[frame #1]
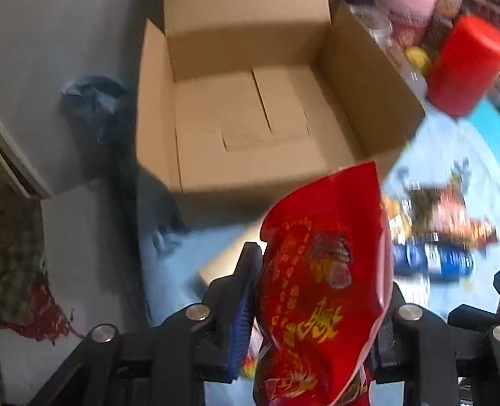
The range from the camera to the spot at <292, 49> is 41.6 cm.
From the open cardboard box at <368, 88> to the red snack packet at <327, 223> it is 31.4 cm.
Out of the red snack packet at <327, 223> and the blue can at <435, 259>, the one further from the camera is the blue can.
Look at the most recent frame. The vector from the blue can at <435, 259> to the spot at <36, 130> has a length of 80.7 cm.
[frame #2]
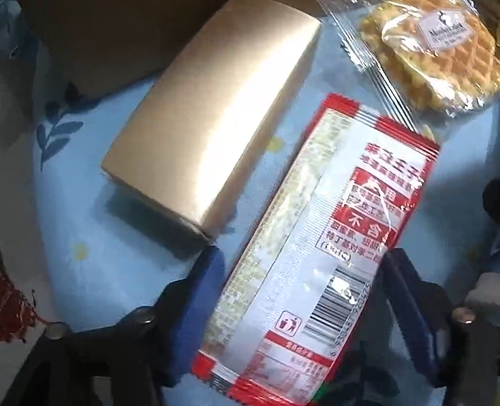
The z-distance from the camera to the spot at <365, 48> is 13.0 cm.
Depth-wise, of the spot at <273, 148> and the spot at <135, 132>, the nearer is the spot at <135, 132>.
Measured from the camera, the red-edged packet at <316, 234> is 11.5 cm away.
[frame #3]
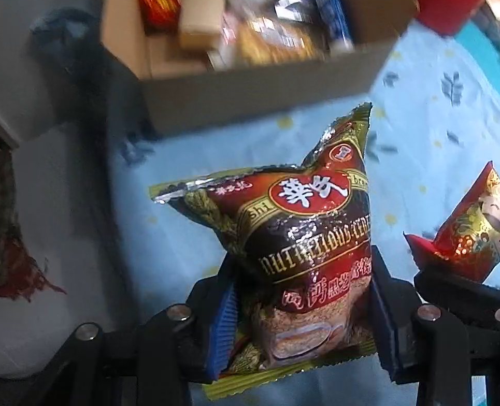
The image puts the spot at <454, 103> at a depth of 32.2 cm.
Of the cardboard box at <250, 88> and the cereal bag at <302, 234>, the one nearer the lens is the cereal bag.
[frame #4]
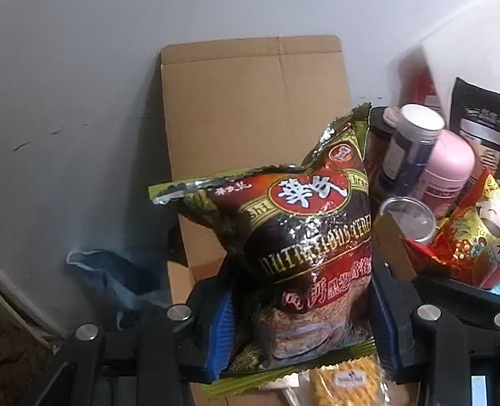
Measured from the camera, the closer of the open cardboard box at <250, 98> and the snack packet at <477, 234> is the snack packet.
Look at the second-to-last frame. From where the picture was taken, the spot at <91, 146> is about 61.1 cm away.
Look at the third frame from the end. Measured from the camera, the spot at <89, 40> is 11.3 cm away.
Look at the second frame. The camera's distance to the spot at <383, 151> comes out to 12.0 cm.
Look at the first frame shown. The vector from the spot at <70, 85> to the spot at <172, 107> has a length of 33.4 cm.
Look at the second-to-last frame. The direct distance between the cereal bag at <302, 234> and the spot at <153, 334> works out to 4.7 cm.
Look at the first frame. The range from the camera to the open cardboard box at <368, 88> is 34.0 cm.
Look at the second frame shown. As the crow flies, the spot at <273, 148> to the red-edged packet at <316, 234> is 4.5 cm.
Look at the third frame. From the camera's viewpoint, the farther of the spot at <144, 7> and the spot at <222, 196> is the spot at <144, 7>.
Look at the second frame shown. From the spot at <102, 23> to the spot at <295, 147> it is 10.1 cm.
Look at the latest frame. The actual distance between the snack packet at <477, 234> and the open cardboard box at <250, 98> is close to 28.6 cm.
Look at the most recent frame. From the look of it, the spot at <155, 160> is 43.6 cm from the camera.
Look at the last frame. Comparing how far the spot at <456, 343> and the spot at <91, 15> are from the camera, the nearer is the spot at <456, 343>.
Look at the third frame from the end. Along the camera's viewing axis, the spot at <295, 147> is 13.7 cm out.
